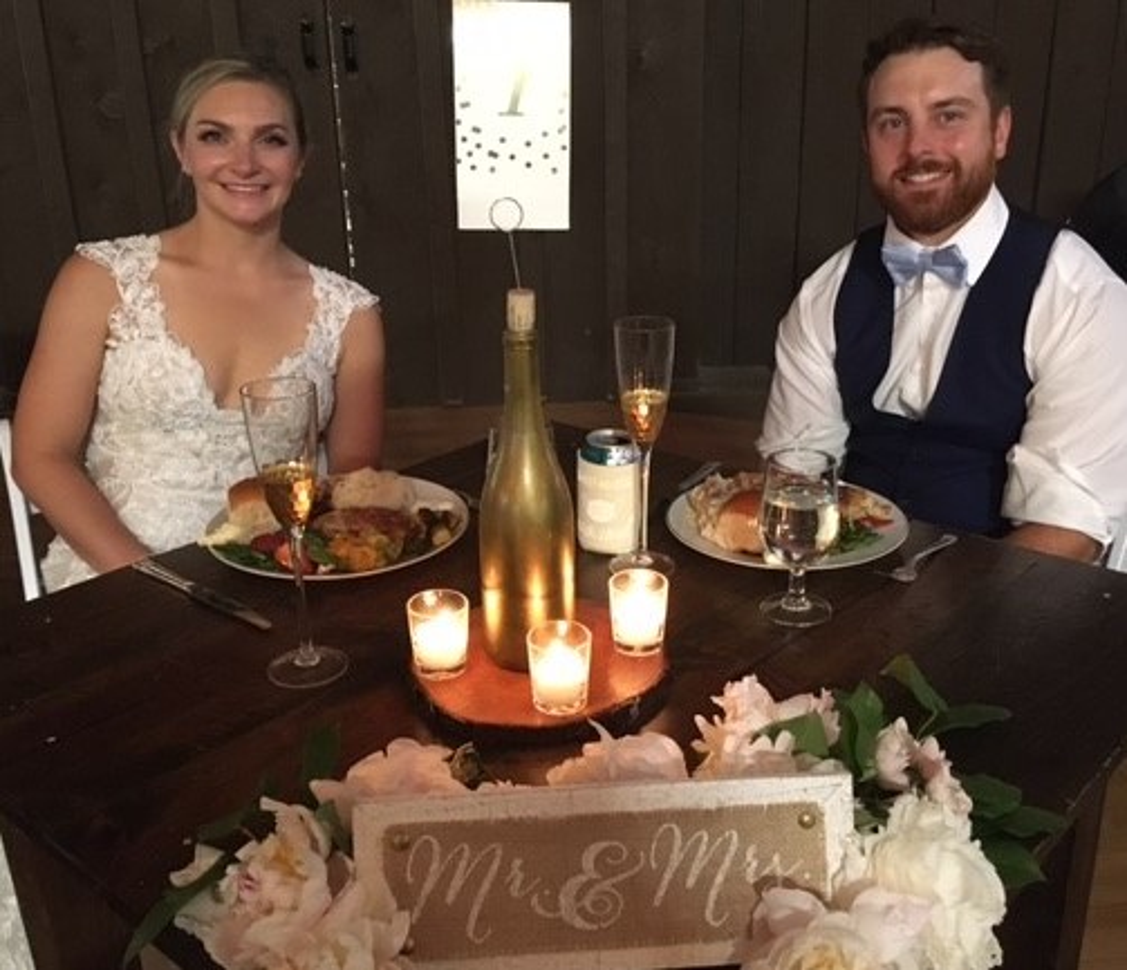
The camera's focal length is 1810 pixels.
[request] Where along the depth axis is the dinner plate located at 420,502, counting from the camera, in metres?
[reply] about 1.836 m
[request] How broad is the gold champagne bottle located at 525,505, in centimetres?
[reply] about 7.0 cm
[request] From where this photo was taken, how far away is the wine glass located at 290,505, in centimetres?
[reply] about 151.2 cm
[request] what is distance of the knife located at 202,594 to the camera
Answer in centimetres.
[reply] about 164.2 cm
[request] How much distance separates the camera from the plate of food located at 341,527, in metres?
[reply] about 1.709 m
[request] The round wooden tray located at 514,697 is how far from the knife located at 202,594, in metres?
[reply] about 0.358 m
